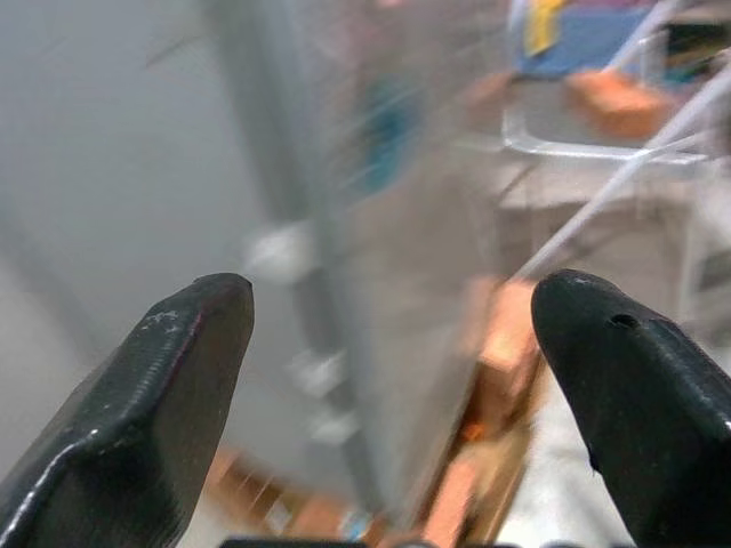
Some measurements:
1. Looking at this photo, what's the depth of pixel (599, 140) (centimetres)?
89.2 centimetres
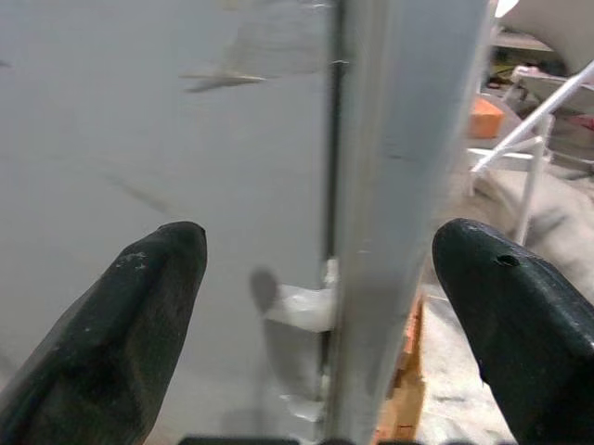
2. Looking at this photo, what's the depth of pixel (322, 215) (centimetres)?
15.2 centimetres
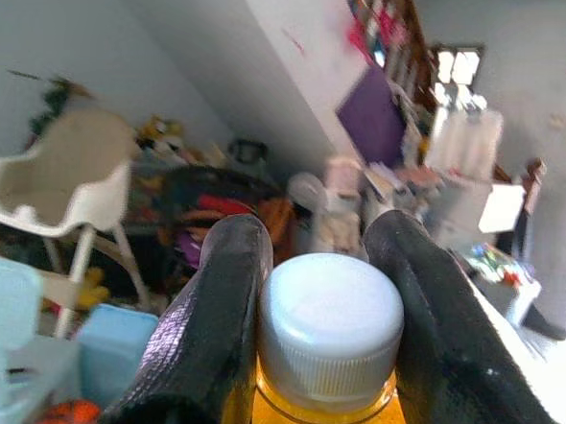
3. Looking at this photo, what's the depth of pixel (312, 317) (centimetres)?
6.7 centimetres
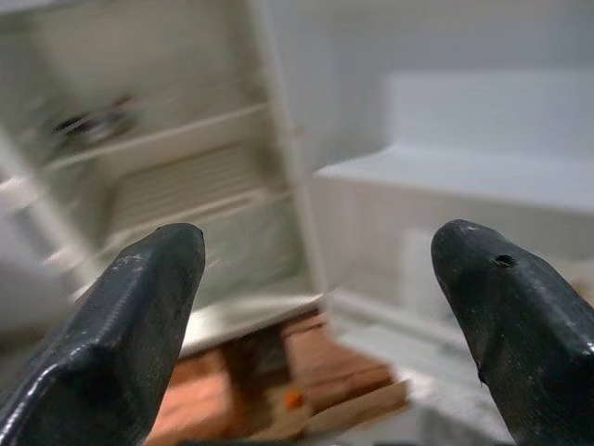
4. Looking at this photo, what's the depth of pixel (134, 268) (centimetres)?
6.9 centimetres
